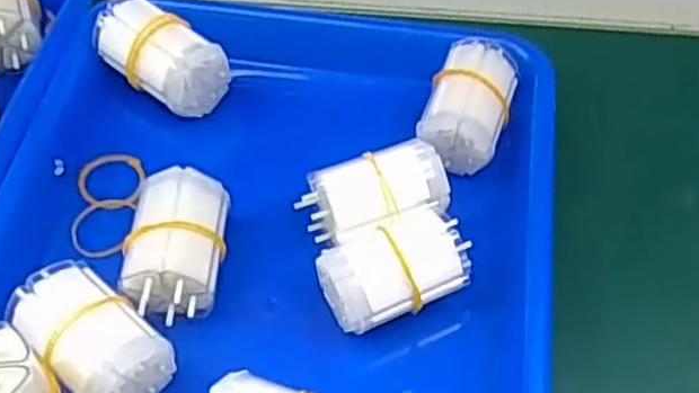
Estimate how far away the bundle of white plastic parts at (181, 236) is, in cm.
34.2
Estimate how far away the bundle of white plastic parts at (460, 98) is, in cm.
39.9
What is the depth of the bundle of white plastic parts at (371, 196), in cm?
36.2
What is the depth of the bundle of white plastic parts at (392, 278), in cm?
34.3
